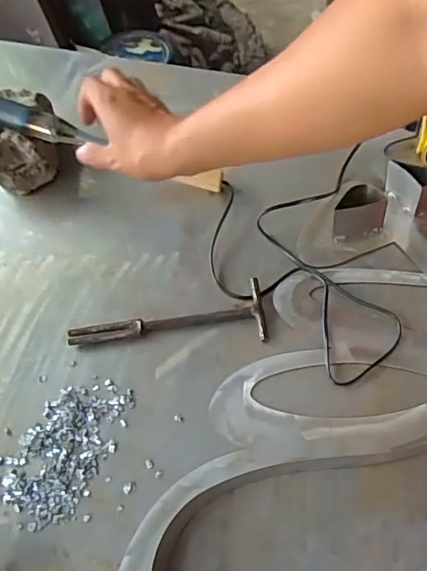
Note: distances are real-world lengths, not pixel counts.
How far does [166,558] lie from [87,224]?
43.6 centimetres

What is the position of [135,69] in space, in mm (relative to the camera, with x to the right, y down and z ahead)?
(-99, -293, 816)

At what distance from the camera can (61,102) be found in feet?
2.75

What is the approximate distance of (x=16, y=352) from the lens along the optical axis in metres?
0.61

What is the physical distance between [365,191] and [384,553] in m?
0.41

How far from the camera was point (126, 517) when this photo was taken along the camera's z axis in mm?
479

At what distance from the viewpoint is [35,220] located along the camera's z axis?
70.9cm

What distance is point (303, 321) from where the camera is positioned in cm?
56.4

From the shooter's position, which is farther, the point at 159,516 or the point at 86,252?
the point at 86,252

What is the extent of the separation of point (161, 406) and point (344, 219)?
1.041 feet

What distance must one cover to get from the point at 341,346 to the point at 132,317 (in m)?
0.25

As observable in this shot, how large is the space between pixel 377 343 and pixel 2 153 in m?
0.52

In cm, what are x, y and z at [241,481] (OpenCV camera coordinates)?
(2.7, 20.2, 47.1)

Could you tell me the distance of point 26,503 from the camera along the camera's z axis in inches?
19.91

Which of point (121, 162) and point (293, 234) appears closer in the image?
point (121, 162)

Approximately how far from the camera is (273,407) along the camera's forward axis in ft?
1.68

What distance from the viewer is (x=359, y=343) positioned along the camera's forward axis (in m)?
0.54

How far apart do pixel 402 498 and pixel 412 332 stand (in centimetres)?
19.3

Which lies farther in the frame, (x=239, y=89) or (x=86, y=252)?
(x=86, y=252)

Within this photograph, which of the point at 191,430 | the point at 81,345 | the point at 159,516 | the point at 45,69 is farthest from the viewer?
the point at 45,69

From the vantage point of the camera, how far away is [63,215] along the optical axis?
71.7cm

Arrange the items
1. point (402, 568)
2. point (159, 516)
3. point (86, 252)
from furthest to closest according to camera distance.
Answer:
point (86, 252) > point (159, 516) > point (402, 568)

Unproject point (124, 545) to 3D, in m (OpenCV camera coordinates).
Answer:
(-0.092, 0.262, 0.465)
